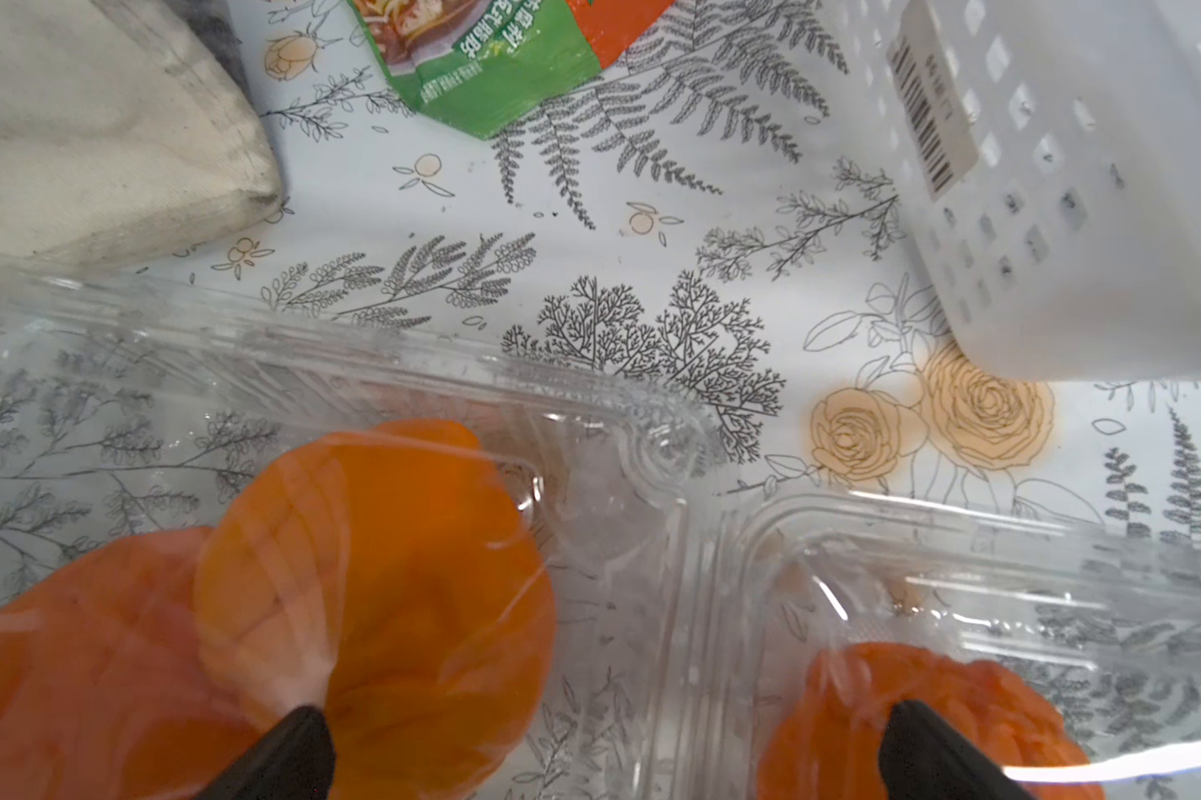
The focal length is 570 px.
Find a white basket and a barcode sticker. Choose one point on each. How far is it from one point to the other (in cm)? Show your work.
White basket: at (1168, 228), depth: about 7.0 cm
Barcode sticker: at (932, 105), depth: about 13.5 cm
Gap in the image plane: about 4.7 cm
Depth gap = 13.5 - 7.0 = 6.5 cm
Distance = sqrt(gap in the image plane^2 + depth gap^2) = sqrt(4.7^2 + 6.5^2) = 8.0 cm
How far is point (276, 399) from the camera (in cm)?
17.2
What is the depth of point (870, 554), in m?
0.160
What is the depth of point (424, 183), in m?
0.187
